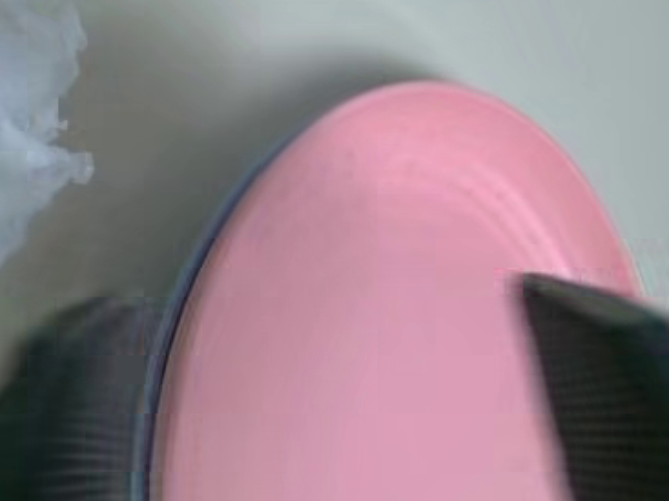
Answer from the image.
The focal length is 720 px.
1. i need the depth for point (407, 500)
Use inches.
8.5 inches
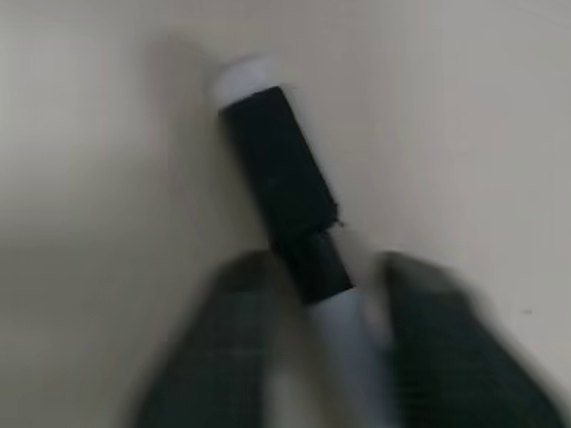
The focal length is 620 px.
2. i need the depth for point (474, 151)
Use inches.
4.5 inches
